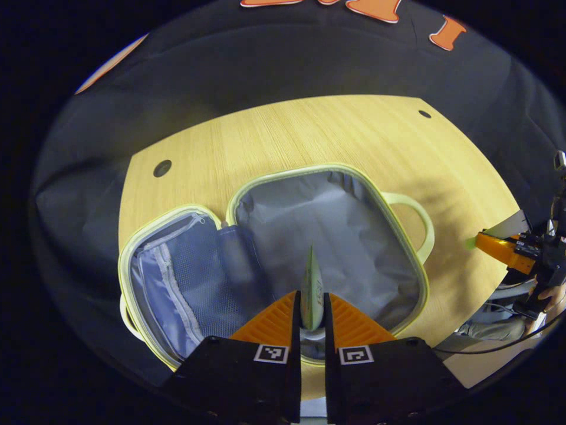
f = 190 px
Depth estimate for the green tube at 312,289, please. Tell me briefly. Answer: Roughly 12.5 centimeters from the viewpoint.
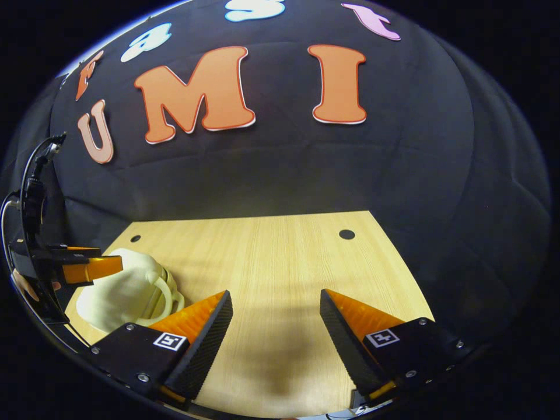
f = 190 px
Depth estimate for the spot at pixel 391,110, please. Tell me briefly. Answer: Roughly 42.8 centimeters from the viewpoint.
